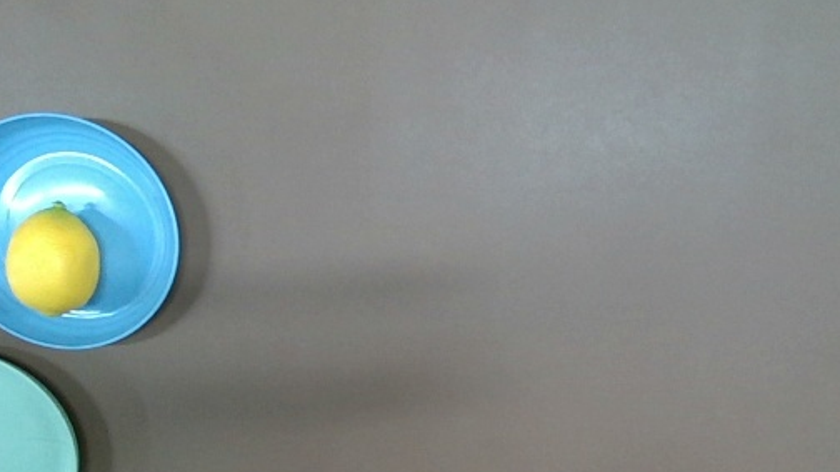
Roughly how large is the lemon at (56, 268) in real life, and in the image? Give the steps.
Real size ≈ 7.6 cm
Edges: (24, 220), (81, 306)
Size in the image = sqrt((81 - 24)^2 + (306 - 220)^2) = 103 px
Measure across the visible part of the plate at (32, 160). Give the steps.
Real size ≈ 19.3 cm
Edges: (69, 115), (69, 347)
Size in the image = 347 - 115 = 232 px
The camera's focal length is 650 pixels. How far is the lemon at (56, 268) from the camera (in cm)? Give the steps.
Depth = focal length * real size / size in the image = 650 * 7.6 / 103 = 48.0 cm
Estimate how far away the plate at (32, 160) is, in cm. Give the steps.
Depth = focal length * real size / size in the image = 650 * 19.3 / 232 = 54.1 cm
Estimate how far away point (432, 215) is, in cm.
56.1
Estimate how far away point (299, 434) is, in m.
0.593
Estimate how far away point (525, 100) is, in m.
0.545
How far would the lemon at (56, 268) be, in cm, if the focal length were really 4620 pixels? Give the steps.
Depth = focal length * real size / size in the image = 4620 * 7.6 / 103 = 340.9 cm
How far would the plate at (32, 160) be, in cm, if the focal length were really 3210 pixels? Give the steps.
Depth = focal length * real size / size in the image = 3210 * 19.3 / 232 = 267.0 cm
